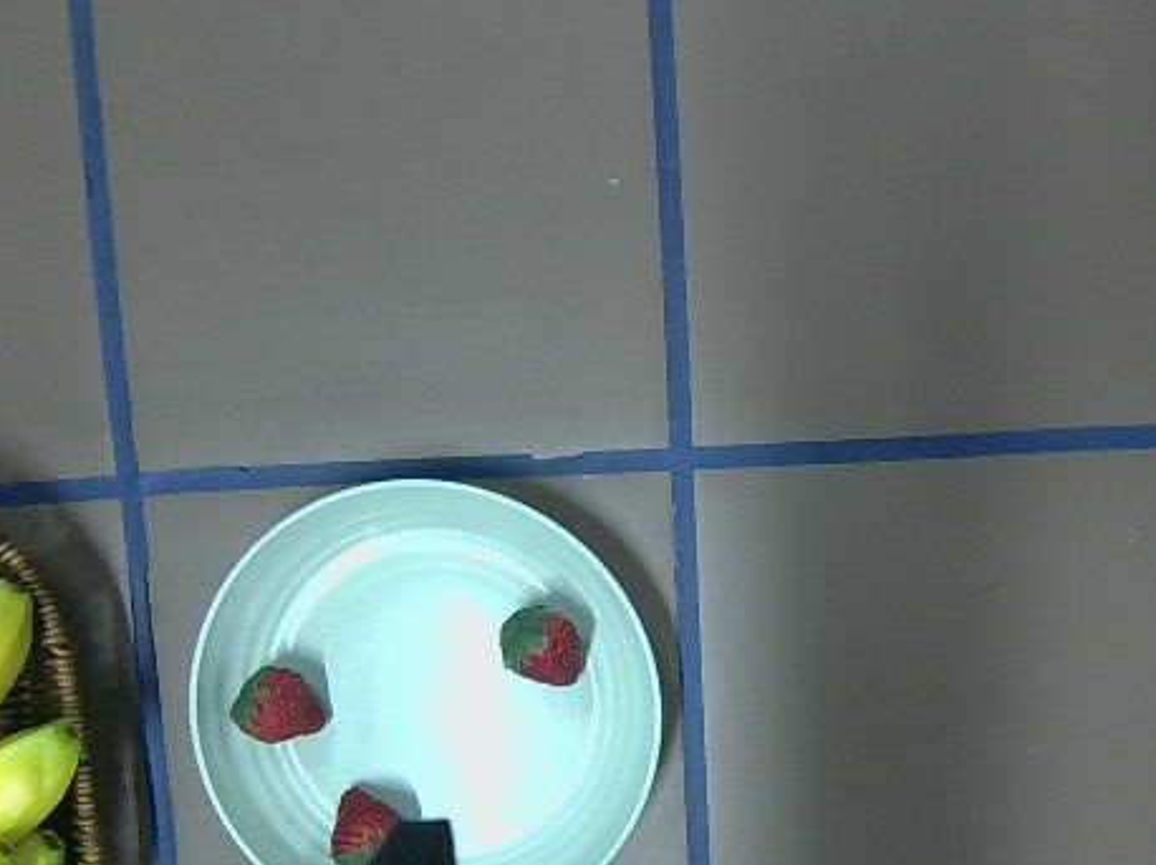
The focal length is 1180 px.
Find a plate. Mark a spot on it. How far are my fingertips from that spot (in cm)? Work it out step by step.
Where the fingertips would meet: at (809, 843), depth ≈ 15.9 cm
Plate: at (442, 712), depth ≈ 51.4 cm
Forward = object depth - fingertip depth = 51.4 - 15.9 = 35.5 cm
Right of the fingertips ≈ -13.4 cm
Down from the fingertips ≈ 2.9 cm
Straight-line distance = sqrt(forward^2 + right^2 + down^2) = sqrt(35.5^2 + (-13.4)^2 + 2.9^2) = 38.1 cm
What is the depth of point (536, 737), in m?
0.513
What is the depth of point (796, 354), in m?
0.494
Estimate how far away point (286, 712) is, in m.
0.495
